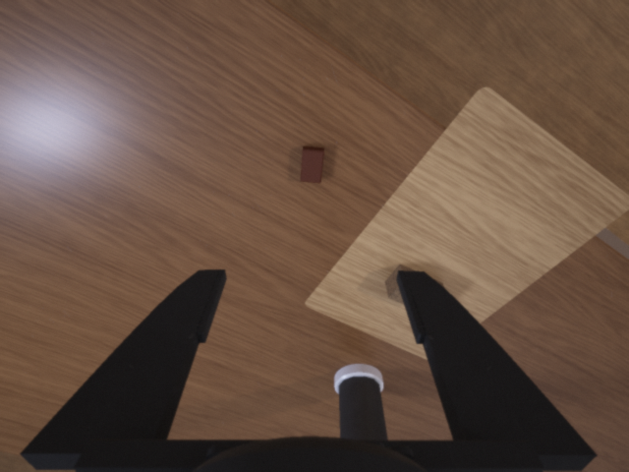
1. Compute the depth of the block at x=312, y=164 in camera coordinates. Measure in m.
Roughly 0.381 metres.
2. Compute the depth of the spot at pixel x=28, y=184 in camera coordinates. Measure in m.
Roughly 0.421 metres.
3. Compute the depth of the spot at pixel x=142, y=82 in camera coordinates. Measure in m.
Roughly 0.350 metres.
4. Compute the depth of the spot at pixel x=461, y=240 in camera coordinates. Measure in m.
Roughly 0.449 metres.
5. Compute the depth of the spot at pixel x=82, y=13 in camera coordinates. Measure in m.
Roughly 0.317 metres.
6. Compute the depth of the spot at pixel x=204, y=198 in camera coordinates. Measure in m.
Roughly 0.424 metres.
